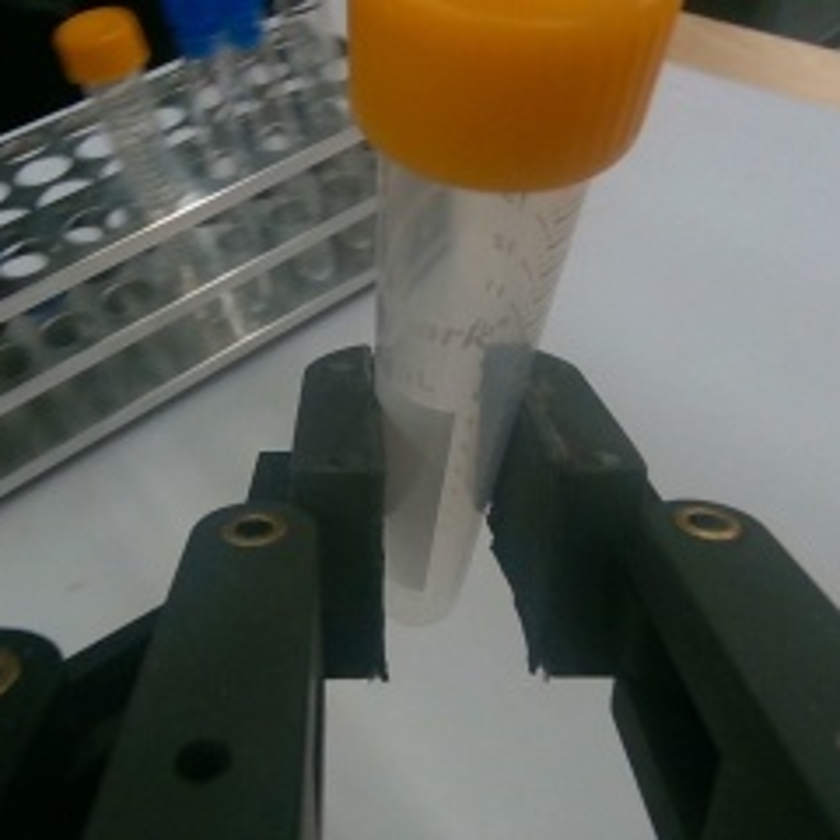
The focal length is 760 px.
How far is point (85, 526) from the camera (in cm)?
25.2
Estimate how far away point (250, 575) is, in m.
0.068
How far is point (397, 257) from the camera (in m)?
0.068
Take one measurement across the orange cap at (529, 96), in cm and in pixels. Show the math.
Physical span ≈ 2.1 cm
Endpoints: (351, 96), (649, 96)
Span in pixels = 649 - 351 = 298 px
